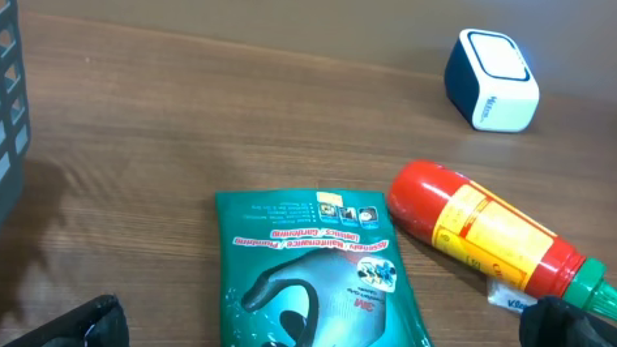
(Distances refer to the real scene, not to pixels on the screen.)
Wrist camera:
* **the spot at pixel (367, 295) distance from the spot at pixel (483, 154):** 0.279 metres
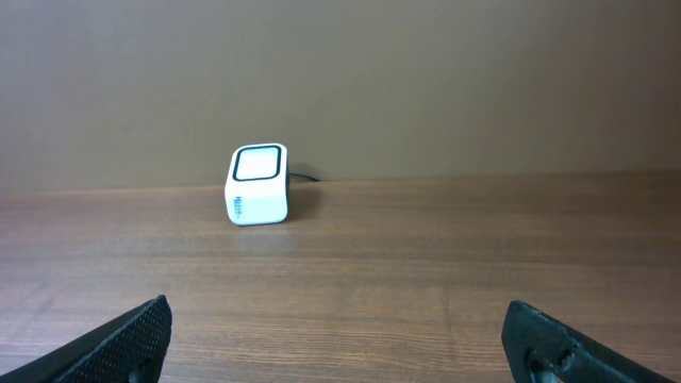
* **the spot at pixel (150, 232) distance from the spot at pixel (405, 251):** 0.381 metres
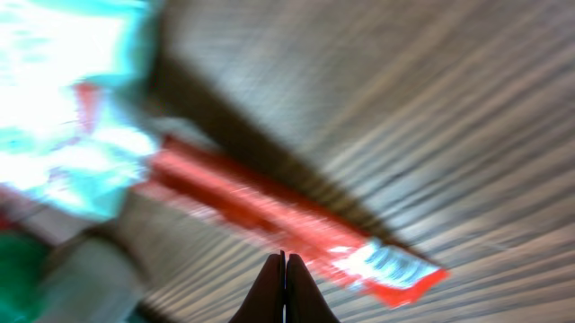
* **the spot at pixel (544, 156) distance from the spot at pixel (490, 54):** 0.035 metres
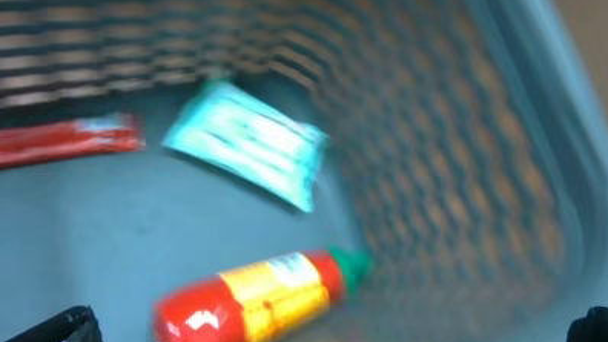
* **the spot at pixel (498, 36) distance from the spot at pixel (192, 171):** 0.272 metres
